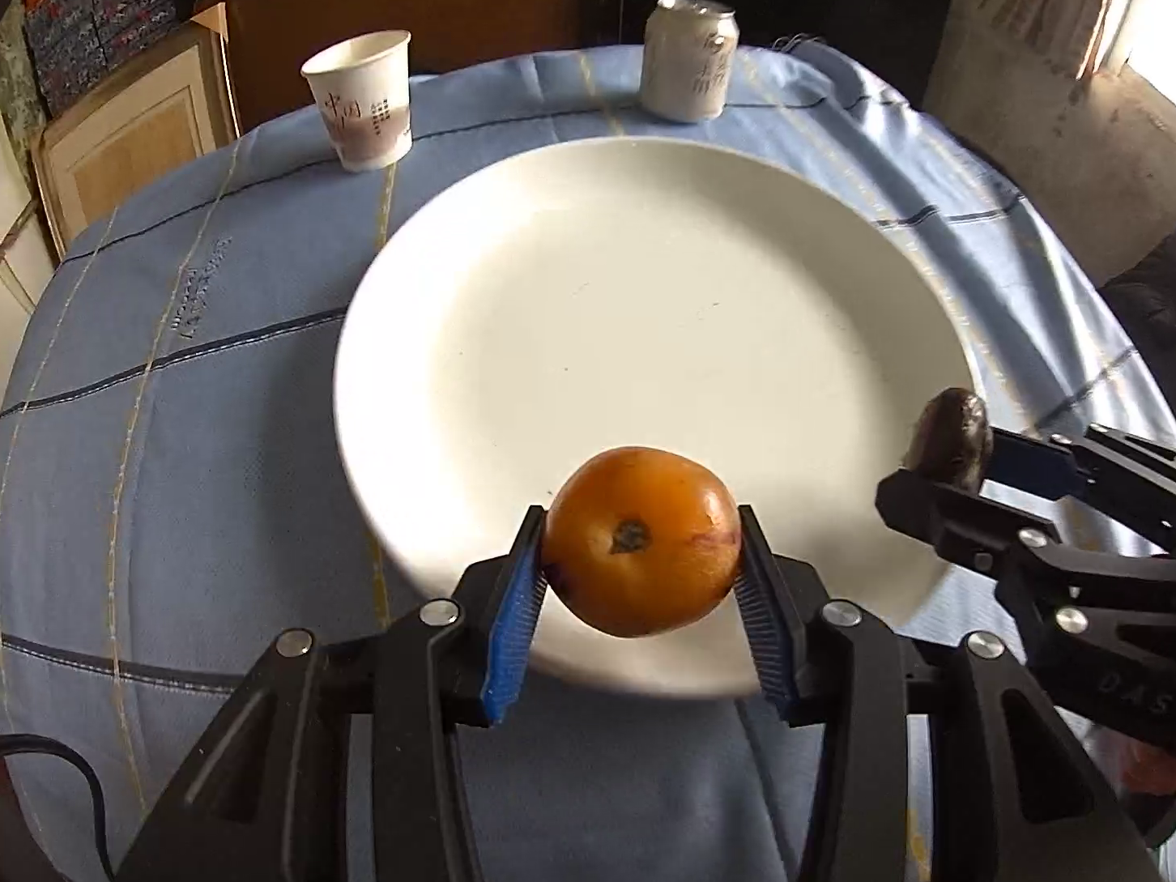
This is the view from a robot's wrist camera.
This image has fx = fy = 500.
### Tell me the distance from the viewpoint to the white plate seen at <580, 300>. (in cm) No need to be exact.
22 cm

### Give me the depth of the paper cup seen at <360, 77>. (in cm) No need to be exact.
21 cm

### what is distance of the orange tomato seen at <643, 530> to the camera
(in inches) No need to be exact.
4 in

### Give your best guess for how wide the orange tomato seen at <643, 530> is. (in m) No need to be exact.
0.04 m

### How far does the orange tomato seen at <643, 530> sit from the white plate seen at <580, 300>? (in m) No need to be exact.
0.14 m

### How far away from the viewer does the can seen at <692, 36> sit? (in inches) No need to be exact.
11 in

